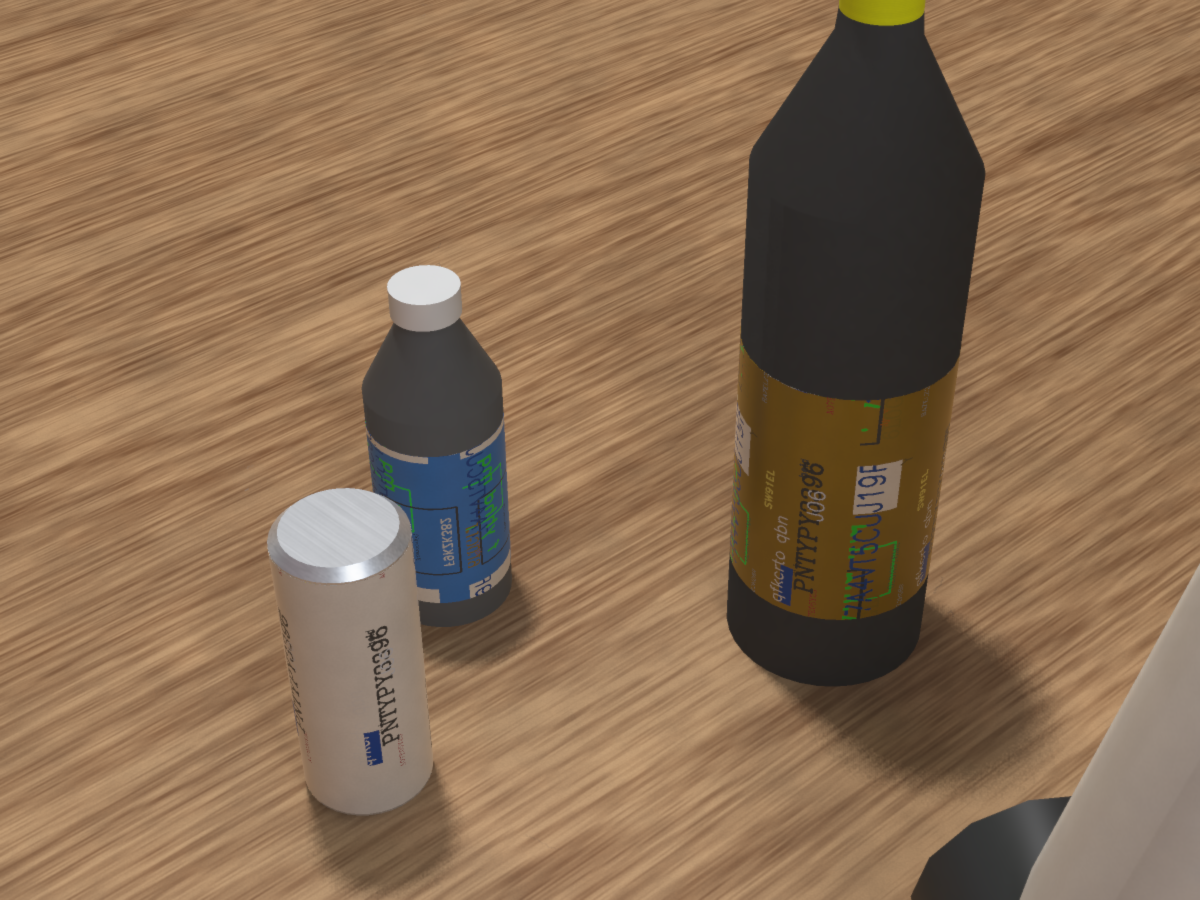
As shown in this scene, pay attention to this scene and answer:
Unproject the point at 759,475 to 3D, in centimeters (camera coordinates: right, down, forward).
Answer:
(6.5, 1.0, 72.8)

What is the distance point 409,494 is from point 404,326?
7.8cm

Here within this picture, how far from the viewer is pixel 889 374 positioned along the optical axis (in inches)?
26.59

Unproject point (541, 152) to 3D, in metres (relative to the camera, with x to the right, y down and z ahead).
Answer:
(-0.038, -0.193, 1.157)

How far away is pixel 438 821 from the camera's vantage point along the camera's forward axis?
72.0 cm

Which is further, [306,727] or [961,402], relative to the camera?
[961,402]

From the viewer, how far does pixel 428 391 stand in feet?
2.412

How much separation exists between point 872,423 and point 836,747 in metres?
0.148

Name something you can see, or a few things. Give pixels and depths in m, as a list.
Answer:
- bottle [849,351]: 0.668 m

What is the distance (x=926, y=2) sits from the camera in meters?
1.335

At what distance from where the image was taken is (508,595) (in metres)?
0.825

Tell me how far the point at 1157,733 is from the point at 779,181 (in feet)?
1.010

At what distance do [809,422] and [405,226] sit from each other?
45.7cm

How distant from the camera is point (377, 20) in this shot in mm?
1317

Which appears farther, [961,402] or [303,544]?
[961,402]

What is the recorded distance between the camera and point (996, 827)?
46.9cm

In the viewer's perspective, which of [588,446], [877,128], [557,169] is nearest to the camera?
[877,128]

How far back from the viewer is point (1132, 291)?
1.023 m
